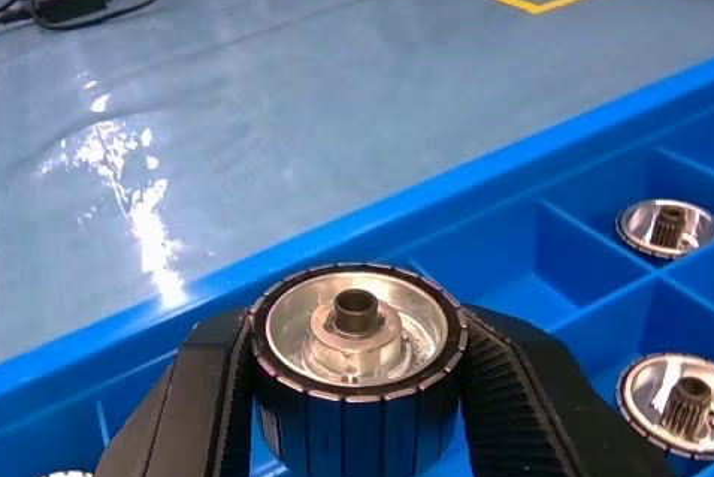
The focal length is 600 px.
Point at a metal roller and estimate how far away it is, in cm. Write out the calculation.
Position in the image: (357, 343)
Edge pixels: (257, 376), (456, 376)
Size in pixels = 456 − 257 = 199 px
Actual size ≈ 2.9 cm
Distance from the camera = focal length × actual size / size in pixels = 600 × 2.9 / 199 = 8.7 cm
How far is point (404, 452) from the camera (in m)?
0.086
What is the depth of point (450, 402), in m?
0.088
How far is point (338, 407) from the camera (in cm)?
8.1
